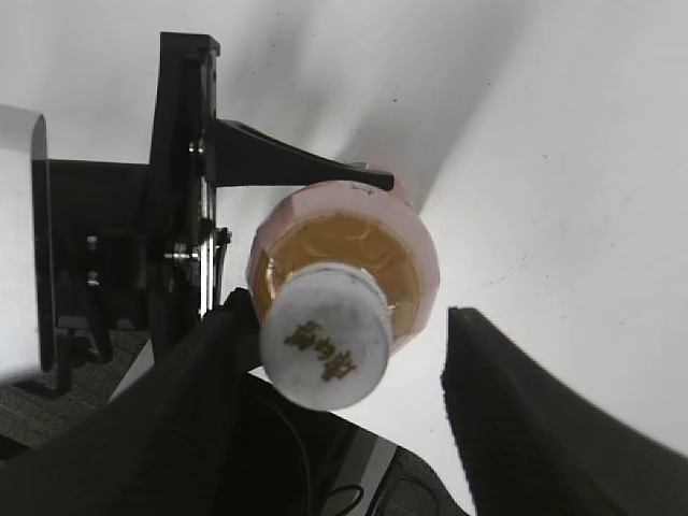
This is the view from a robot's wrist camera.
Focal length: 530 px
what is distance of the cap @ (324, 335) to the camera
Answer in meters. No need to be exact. Around 0.11 m.
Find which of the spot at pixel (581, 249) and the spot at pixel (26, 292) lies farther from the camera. The spot at pixel (581, 249).
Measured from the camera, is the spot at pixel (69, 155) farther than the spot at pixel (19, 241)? Yep.
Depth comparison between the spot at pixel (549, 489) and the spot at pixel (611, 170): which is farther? The spot at pixel (611, 170).
